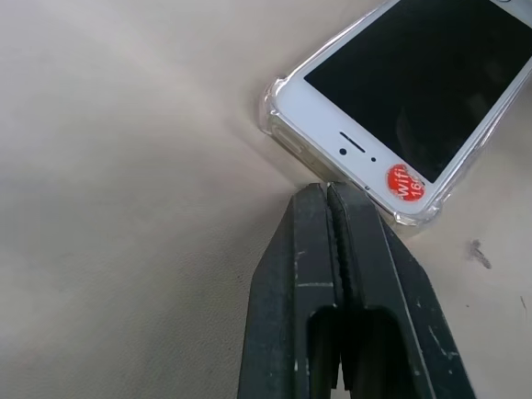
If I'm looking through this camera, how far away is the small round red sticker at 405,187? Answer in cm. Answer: 10.4
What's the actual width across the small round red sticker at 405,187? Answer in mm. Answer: 12
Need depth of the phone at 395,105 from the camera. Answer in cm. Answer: 11.4
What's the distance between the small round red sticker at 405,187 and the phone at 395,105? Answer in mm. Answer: 28
